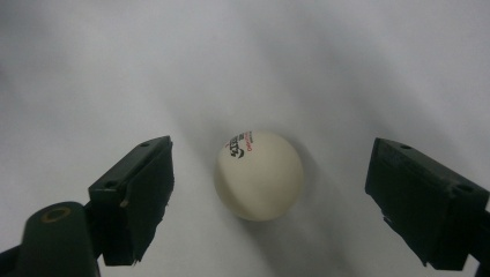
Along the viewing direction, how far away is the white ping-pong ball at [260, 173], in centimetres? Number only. 9.5
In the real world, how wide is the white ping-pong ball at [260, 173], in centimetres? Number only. 3.7
